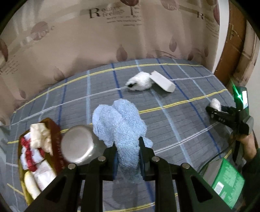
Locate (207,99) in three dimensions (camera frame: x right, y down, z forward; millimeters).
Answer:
(298, -50, 283)

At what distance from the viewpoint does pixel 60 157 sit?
6.83 inches

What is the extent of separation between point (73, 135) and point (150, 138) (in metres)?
0.17

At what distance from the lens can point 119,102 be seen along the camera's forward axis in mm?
137

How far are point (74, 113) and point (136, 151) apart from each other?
0.24 meters

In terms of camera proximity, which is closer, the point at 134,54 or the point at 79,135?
the point at 79,135

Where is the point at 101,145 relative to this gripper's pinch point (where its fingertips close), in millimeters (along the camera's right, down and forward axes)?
(-56, 34, 63)

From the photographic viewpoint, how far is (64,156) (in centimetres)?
15.9

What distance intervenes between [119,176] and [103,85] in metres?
0.28

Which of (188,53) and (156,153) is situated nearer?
(156,153)

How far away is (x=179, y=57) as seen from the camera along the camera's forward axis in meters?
0.44

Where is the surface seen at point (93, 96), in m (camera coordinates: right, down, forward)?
(-0.111, -0.050, 0.303)

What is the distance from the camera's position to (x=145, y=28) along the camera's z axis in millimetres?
289

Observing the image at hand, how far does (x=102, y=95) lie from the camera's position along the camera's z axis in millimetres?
306

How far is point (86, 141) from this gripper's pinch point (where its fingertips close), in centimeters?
9.7

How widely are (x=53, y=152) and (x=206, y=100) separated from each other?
1.570 ft

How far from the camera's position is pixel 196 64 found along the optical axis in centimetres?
44.4

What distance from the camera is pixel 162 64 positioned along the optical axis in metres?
0.40

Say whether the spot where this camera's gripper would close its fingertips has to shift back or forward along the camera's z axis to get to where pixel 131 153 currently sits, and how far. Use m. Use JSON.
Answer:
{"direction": "back", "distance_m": 0.032}

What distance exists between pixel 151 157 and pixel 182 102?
0.26 m

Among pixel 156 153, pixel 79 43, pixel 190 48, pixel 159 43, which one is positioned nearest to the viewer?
pixel 156 153

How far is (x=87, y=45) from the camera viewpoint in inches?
11.53

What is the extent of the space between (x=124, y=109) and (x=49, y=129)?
0.660 ft

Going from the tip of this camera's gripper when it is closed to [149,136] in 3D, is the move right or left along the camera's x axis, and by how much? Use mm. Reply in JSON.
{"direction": "right", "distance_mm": 49}

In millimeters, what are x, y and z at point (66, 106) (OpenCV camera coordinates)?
(-206, -19, 286)

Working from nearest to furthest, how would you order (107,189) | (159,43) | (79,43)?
(107,189)
(79,43)
(159,43)

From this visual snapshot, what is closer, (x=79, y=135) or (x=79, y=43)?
(x=79, y=135)
